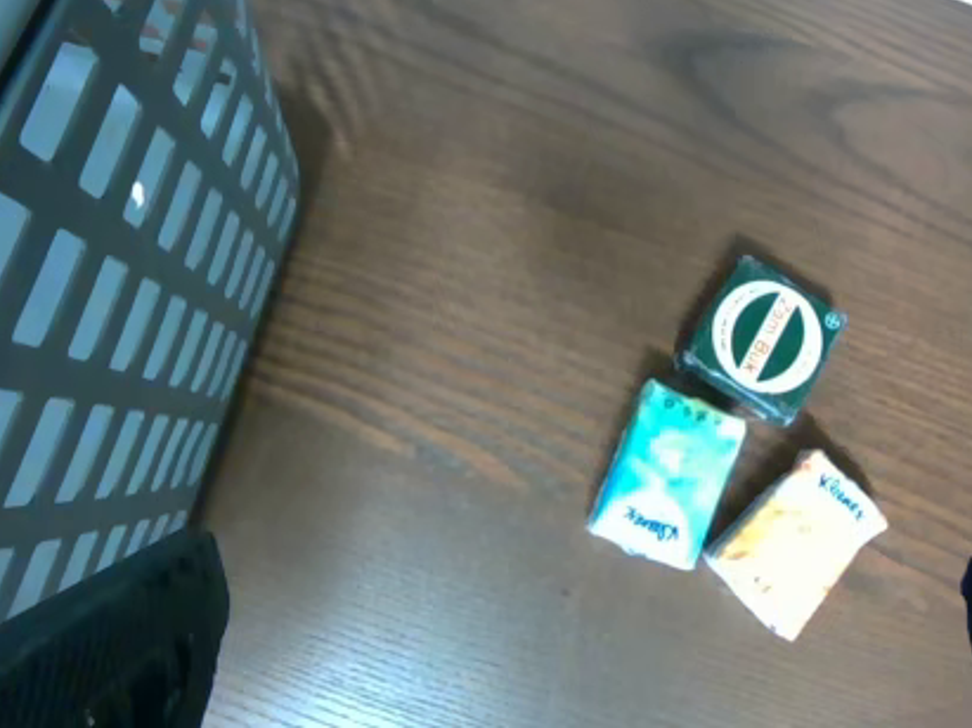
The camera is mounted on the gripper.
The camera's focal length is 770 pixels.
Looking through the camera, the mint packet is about 35.5 centimeters away.
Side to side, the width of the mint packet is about 5.1 centimeters.
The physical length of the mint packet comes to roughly 7.4 centimeters.
